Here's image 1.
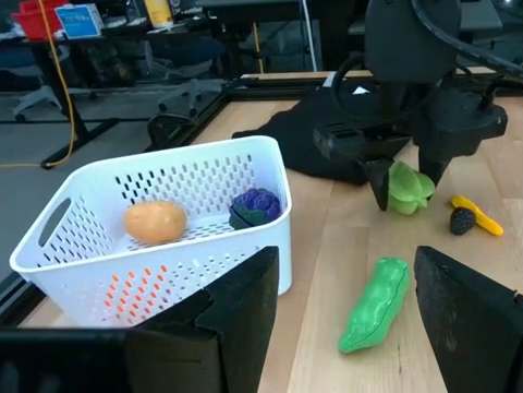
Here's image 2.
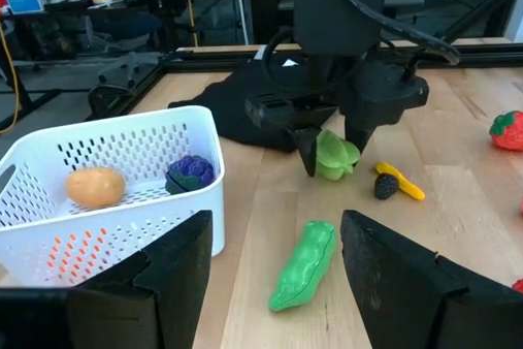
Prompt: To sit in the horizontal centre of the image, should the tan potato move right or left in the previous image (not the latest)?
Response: Right.

